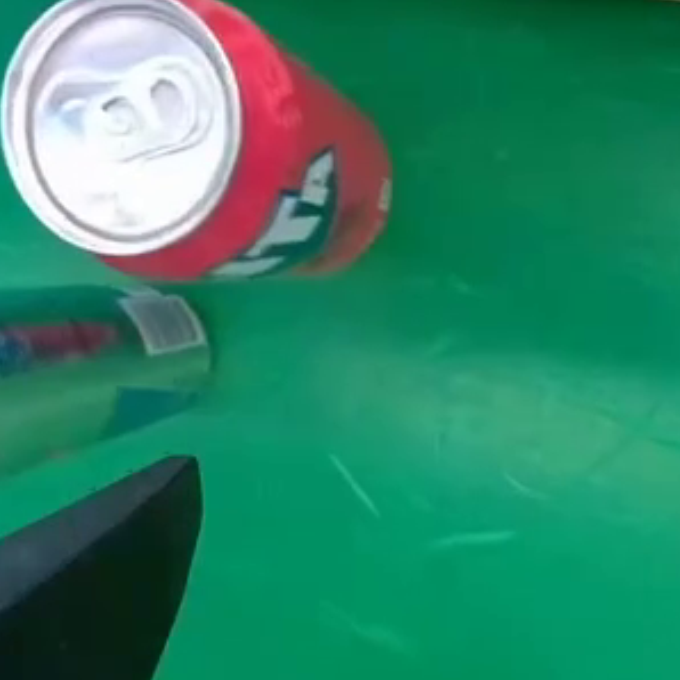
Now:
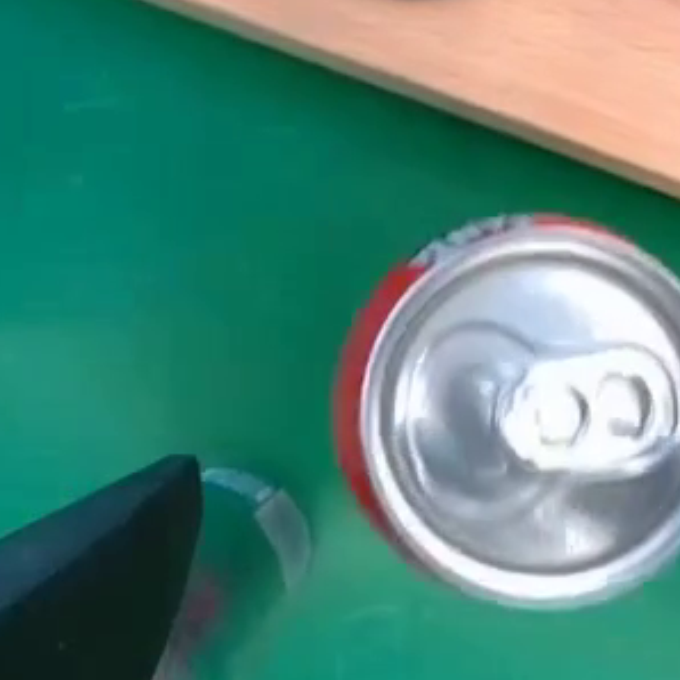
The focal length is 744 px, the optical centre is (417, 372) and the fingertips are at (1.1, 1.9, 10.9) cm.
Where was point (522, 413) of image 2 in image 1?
[94, 123]
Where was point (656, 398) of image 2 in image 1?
[182, 90]
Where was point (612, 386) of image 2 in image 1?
[160, 92]
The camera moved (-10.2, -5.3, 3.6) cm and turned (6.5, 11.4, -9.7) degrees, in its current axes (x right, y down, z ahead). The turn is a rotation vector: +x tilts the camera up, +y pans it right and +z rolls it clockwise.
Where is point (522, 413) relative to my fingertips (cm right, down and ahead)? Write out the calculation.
Same point in image 1: (94, 123)
Lens distortion: small
With the camera's turn undone = (94, 123) rotated by (-6.5, -11.4, 9.7) degrees = (-39, 126)
Disparity in x = -39 - 522 = -561 px
Pixels from centre = -39 - 417 = -456 px
Depth = (focal length * move right - pixels from centre * move ahead) / disparity = (744 * (-10.2) - (-456) * 3.6) / (-561) = (-7588.8 - (-1641.6)) / (-561) = -5947.2 / (-561) = 10.6 cm
Right of the camera = (x - centre x) * depth / focal length = (522 - 417) * 10.6 / 744 = 1.5 cm
Down from the camera = (y - centre y) * depth / focal length = (413 - 372) * 10.6 / 744 = 0.6 cm
Offset = (right, down, depth) - fingertips = (1.5, 0.6, 10.6) - (1.1, 1.9, 10.9) = (0.4, -1.3, -0.3) cm
Between the fingers? maybe
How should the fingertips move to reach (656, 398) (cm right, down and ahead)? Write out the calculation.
Same point in image 1: (182, 90)
Lens distortion: small
With the camera's turn undone = (182, 90) rotated by (-6.5, -11.4, 9.7) degrees = (68, 115)
Disparity in x = 68 - 656 = -588 px
Pixels from centre = 68 - 417 = -349 px
Depth = (focal length * move right - pixels from centre * move ahead) / disparity = (744 * (-10.2) - (-349) * 3.6) / (-588) = (-7588.8 - (-1256.4)) / (-588) = -6332.4 / (-588) = 10.8 cm
Right of the camera = (x - centre x) * depth / focal length = (656 - 417) * 10.8 / 744 = 3.5 cm
Down from the camera = (y - centre y) * depth / focal length = (398 - 372) * 10.8 / 744 = 0.4 cm
Offset = (right, down, depth) - fingertips = (3.5, 0.4, 10.8) - (1.1, 1.9, 10.9) = (2.4, -1.5, -0.1) cm
Between the fingers? maybe
